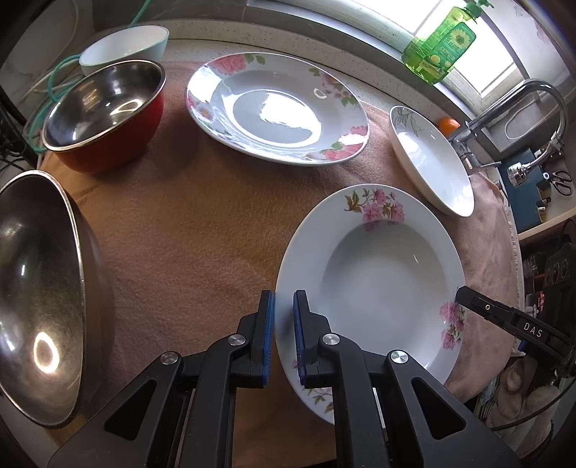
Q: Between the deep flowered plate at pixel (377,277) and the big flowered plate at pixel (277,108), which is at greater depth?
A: Of the pair the deep flowered plate at pixel (377,277) and the big flowered plate at pixel (277,108), the one farther out is the big flowered plate.
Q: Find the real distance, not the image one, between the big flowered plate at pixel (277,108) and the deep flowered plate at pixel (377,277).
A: The estimated distance from the deep flowered plate at pixel (377,277) to the big flowered plate at pixel (277,108) is 19.1 cm.
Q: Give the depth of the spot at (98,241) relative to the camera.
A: Relative to the camera, the spot at (98,241) sits at a depth of 12.1 cm.
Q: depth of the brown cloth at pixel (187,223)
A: The brown cloth at pixel (187,223) appears at a camera distance of 14.6 cm.
